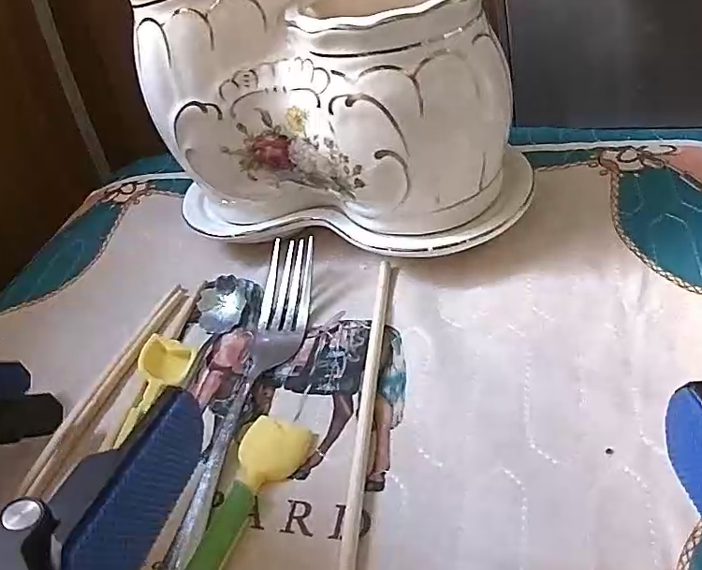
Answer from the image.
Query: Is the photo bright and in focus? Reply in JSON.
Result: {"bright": true, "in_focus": "mostly, with some softness"}
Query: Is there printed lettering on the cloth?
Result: Yes, dark letters are printed on the cloth near the bottom.
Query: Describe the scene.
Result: Several utensils, including a metal fork and wooden sticks, lie on a patterned cloth with cream and teal areas. Behind them stands a glossy white container with floral decoration on a matching base. Blue and black gripper parts show at the edges of the view.
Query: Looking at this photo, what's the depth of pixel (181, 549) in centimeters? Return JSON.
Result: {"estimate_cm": 17.6}
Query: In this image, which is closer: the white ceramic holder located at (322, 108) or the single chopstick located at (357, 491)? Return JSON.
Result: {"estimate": "single chopstick"}
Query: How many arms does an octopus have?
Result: An octopus has eight arms.
